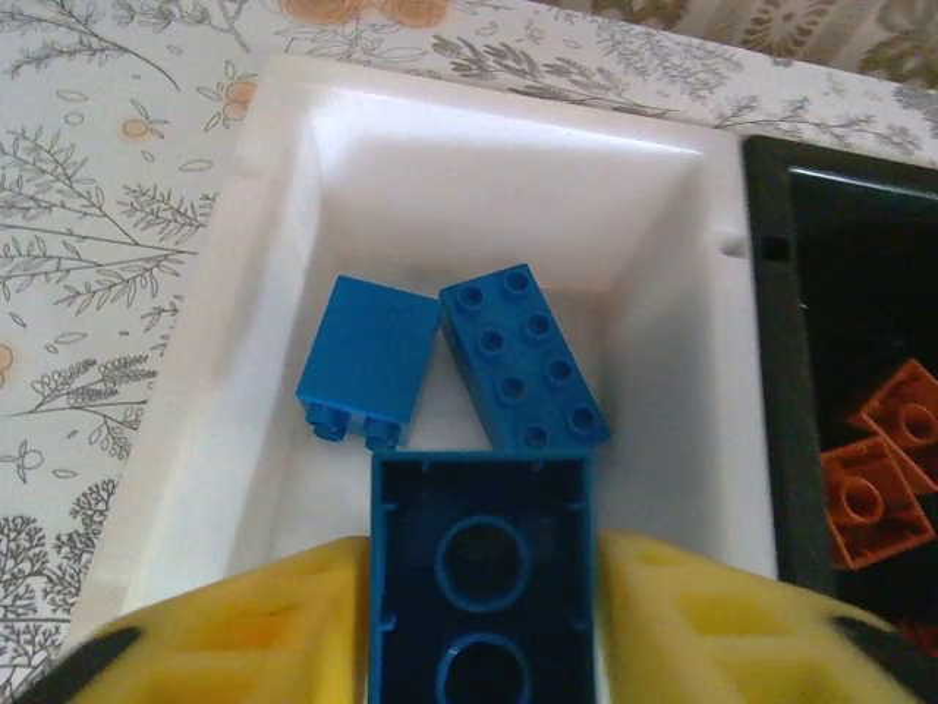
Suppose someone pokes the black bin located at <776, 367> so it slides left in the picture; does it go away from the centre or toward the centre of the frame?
Toward the centre
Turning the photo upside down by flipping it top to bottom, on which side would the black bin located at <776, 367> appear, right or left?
Right
